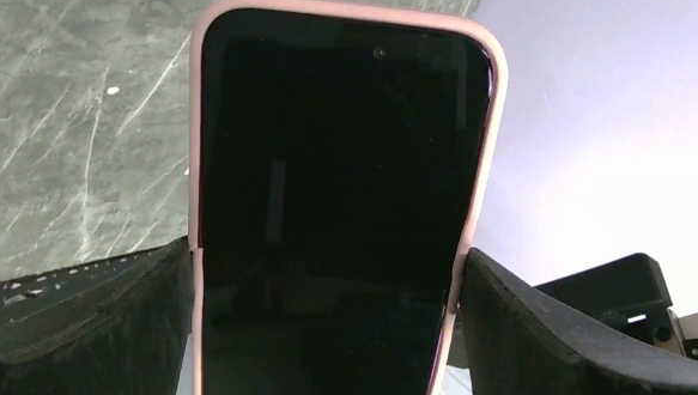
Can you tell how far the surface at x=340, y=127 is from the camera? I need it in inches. 4.9 inches
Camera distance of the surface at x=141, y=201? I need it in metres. 0.383 metres
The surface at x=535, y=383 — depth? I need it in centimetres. 8.4 centimetres
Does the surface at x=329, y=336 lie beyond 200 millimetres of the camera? No
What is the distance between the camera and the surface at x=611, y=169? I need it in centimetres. 67.7 centimetres
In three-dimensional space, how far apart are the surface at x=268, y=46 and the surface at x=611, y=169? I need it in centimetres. 66.8 centimetres
